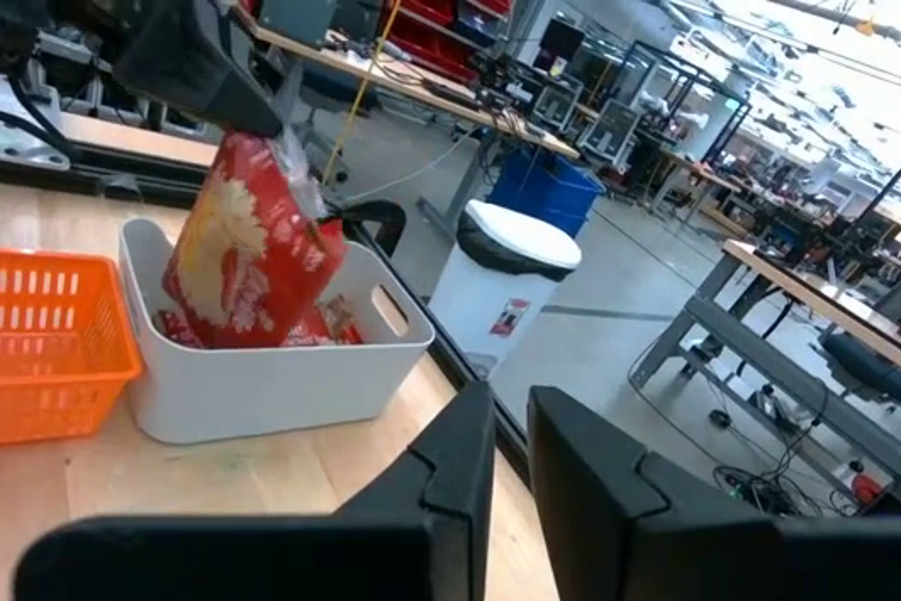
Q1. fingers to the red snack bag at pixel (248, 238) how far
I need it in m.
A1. Looks like 0.245 m.

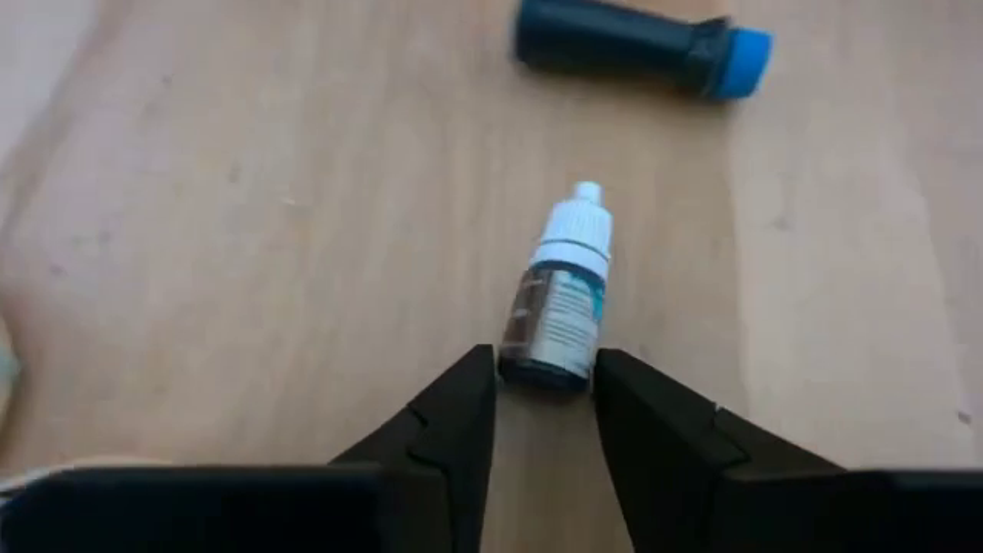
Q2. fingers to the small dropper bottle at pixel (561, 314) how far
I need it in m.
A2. Looks like 0.016 m.

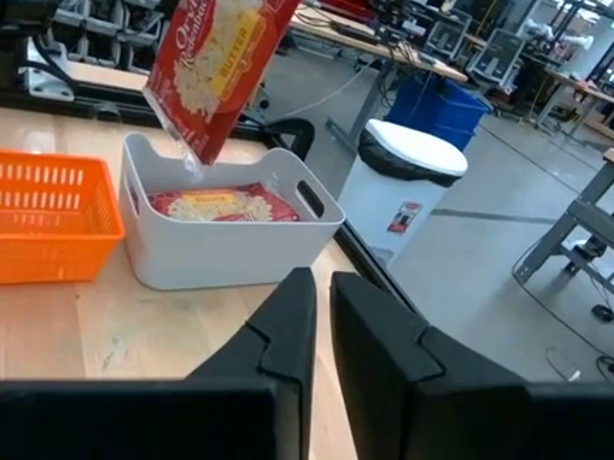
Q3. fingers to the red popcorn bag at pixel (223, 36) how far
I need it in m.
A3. Looks like 0.242 m.

